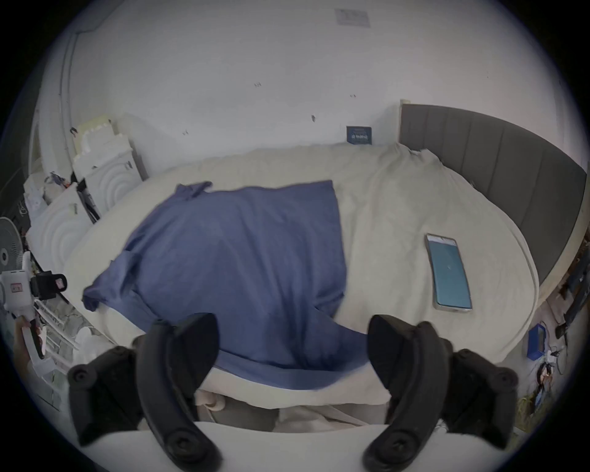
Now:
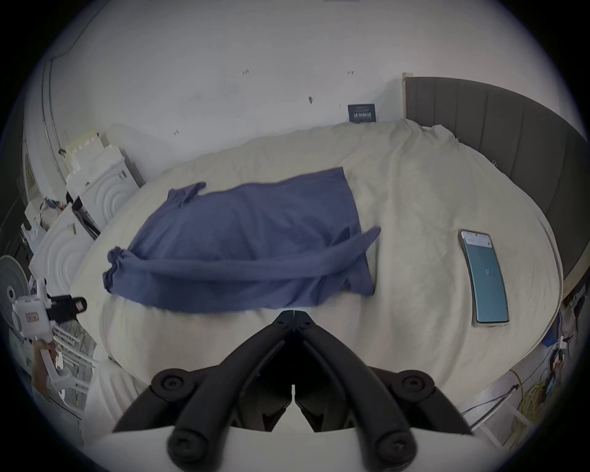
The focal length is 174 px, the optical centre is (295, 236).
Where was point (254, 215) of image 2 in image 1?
[255, 211]
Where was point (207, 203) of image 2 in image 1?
[213, 199]
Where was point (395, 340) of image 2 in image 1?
[362, 309]
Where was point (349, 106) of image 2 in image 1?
[348, 127]
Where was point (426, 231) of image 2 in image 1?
[395, 234]
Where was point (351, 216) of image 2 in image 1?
[334, 218]
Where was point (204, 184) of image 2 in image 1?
[210, 183]
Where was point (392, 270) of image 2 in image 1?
[363, 259]
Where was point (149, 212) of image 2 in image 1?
[154, 203]
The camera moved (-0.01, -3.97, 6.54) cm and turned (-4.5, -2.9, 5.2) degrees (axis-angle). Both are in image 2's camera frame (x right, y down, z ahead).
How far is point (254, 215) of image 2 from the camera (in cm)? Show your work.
In image 1: (255, 211)
Lens distortion: small
Without the rotation = (255, 211) rotated by (4.5, 2.9, -5.2) degrees = (261, 201)
Shift in y = 201 - 215 = -14 px
Pixels from centre = 201 - 236 = -35 px
Depth = (focal length × move down - pixels from centre × move ahead) / shift = (174 × (-3.97) - (-35) × 6.54) / (-14) = (-690.78 - (-228.9)) / (-14) = -461.88 / (-14) = 33.0 cm
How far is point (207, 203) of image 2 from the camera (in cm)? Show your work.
In image 1: (213, 199)
Lens distortion: too large to triangulate
Estimated depth ≈ 41.7 cm
